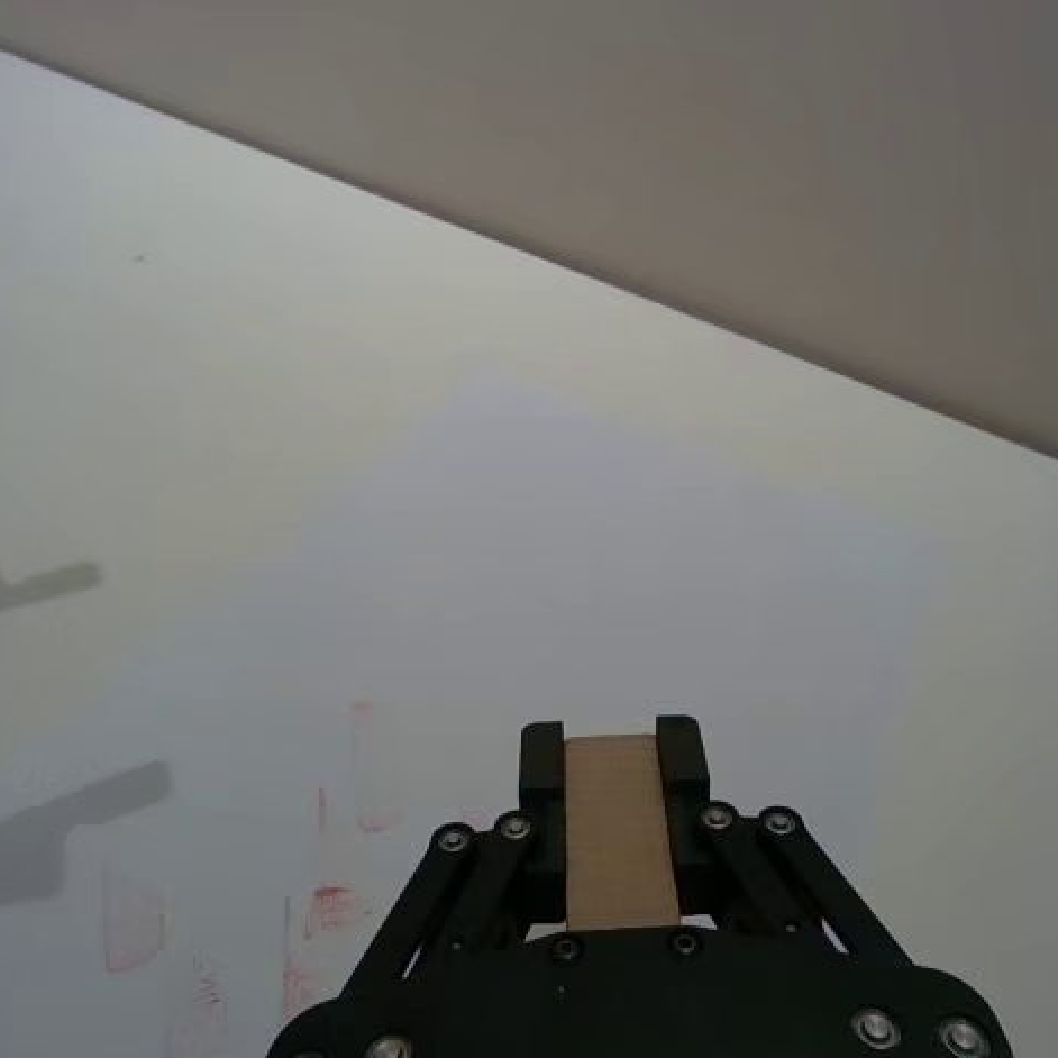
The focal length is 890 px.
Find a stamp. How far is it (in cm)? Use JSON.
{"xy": [618, 832], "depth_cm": 15.4}
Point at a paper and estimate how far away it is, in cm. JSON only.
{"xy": [636, 564], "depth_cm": 32.7}
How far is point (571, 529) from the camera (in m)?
0.336
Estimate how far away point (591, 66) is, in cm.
41.9
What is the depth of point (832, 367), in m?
0.448
